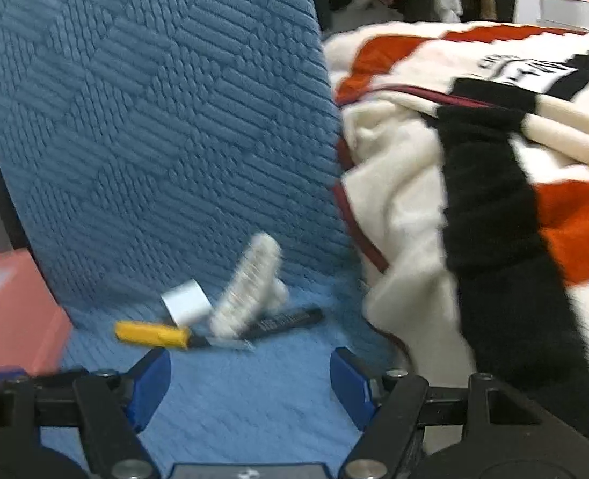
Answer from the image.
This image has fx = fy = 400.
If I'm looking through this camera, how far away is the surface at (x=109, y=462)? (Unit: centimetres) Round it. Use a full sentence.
The depth of the surface at (x=109, y=462) is 5 centimetres.
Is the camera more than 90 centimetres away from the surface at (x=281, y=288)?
No
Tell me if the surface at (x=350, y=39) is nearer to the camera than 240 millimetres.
No
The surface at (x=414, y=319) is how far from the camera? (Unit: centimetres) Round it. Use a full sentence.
Seen from the camera, the surface at (x=414, y=319) lies at a depth of 25 centimetres.
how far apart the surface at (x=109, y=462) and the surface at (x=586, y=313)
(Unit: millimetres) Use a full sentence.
The distance from the surface at (x=109, y=462) to the surface at (x=586, y=313) is 182 millimetres.
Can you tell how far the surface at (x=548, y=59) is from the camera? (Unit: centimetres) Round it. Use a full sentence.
Relative to the camera, the surface at (x=548, y=59) sits at a depth of 38 centimetres.
